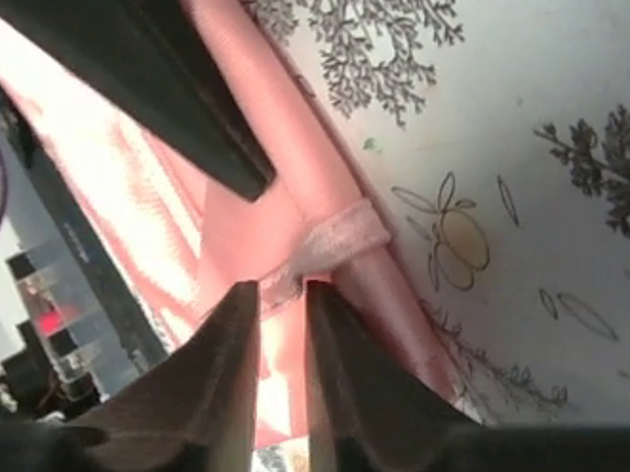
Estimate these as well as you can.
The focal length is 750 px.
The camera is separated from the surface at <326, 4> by 11.5 cm.
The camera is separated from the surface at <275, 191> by 15.0 cm.
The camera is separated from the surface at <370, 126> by 12.1 cm.
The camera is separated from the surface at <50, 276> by 74.5 cm.
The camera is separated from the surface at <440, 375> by 13.7 cm.
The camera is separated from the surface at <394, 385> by 9.2 cm.
